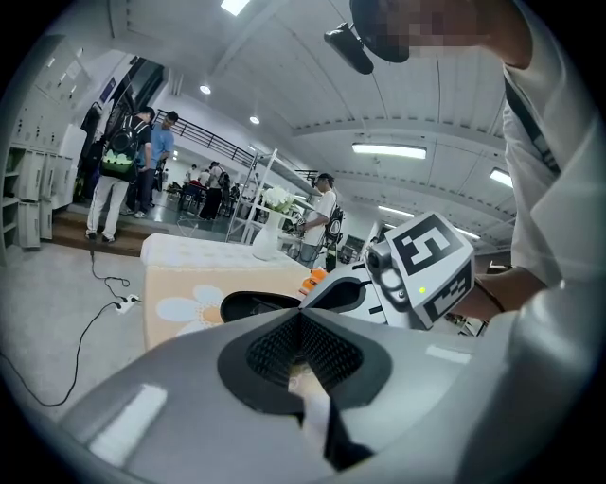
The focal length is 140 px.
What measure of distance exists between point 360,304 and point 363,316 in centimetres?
1.3

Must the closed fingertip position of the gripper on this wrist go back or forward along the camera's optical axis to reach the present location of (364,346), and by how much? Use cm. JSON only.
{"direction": "back", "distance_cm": 5.4}

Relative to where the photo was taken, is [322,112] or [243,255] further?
[322,112]

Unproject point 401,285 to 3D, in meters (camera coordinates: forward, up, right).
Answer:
(0.110, -0.042, 0.092)

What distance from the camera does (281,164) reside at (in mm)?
2292

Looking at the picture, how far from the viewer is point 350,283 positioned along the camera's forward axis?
16.6cm

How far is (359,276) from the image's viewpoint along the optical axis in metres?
0.163

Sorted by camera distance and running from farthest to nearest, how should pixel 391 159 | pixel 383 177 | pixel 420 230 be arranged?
pixel 383 177 > pixel 391 159 > pixel 420 230

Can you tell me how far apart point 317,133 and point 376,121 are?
1.093 m

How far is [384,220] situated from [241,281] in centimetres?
524.2

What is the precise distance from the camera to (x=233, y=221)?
2.489 meters

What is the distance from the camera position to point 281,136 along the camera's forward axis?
2805 mm

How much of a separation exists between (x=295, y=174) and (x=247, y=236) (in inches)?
57.94

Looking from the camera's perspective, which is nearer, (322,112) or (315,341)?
(315,341)

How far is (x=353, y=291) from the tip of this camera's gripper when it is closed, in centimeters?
8.2

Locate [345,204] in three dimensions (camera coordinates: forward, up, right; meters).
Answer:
(4.934, 1.278, 1.596)

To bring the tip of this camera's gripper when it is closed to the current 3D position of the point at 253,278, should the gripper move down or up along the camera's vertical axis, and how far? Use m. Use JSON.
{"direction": "down", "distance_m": 0.060}

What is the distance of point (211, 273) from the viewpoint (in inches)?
12.82

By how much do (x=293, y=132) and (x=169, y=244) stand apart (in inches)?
129.60

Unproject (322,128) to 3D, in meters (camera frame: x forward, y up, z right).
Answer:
(2.228, 2.075, 0.400)

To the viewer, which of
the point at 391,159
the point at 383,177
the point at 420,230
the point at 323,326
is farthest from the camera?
the point at 383,177

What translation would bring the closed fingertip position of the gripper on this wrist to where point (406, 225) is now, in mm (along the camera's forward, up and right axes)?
(21, 69, 104)

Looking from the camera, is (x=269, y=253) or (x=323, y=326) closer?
(x=323, y=326)

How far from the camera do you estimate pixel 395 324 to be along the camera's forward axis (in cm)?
10.1

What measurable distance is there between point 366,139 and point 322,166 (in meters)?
1.730

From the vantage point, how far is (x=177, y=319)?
16.1 cm

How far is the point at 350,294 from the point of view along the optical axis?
0.170m
